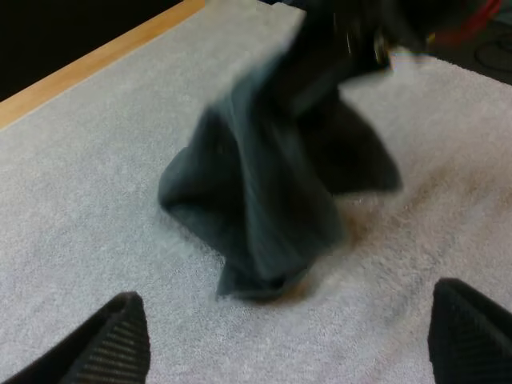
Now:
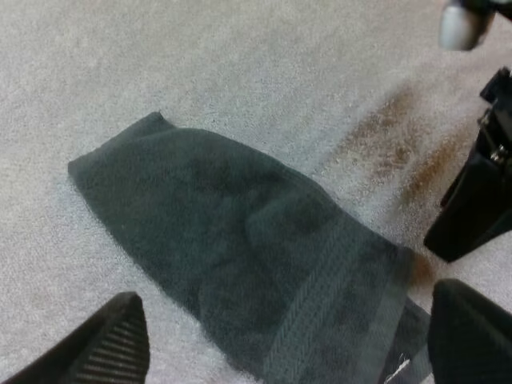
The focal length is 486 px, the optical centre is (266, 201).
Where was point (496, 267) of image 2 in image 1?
out of view
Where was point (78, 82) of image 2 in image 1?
[119, 206]
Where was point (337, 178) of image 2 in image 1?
[364, 282]
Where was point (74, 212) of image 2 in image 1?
hidden
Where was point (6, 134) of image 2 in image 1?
[53, 259]
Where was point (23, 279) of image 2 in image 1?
out of view
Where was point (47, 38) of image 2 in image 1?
[91, 168]
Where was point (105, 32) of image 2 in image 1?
[142, 159]
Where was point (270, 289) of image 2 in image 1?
out of view
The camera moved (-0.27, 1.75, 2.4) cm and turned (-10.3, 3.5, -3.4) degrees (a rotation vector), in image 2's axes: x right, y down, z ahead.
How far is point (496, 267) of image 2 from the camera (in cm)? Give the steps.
In image 1: out of view, so can't triangulate
Estimated depth ≈ 37.8 cm
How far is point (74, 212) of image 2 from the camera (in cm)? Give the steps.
In image 1: hidden, so can't triangulate
Estimated depth ≈ 38.7 cm
